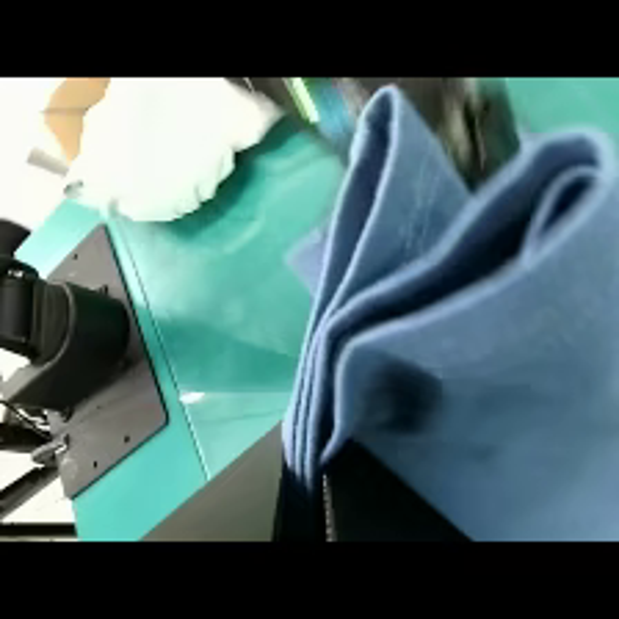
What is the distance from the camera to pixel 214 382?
21.45 inches

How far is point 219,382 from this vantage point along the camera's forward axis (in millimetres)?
541

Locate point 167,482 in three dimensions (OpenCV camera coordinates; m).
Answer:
(-0.089, 0.122, 0.559)

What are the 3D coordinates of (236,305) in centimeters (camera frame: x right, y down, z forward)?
(-2.8, -3.3, 54.7)

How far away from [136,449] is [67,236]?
0.28 meters

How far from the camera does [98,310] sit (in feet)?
2.01

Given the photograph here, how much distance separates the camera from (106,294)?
66.2 centimetres

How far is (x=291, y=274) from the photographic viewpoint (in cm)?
51.5

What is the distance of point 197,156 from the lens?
0.59 meters

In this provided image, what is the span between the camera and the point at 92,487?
2.034 ft

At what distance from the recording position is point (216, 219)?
1.919 feet

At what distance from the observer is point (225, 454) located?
0.52 metres

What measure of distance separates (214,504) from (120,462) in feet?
1.67

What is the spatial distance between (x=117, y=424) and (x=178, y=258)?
0.17 metres

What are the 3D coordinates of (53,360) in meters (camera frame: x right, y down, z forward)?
(-0.201, 0.016, 0.595)

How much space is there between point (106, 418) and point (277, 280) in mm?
233

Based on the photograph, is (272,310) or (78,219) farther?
(78,219)

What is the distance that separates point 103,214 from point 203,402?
10.70 inches

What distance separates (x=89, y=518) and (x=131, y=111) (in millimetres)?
411
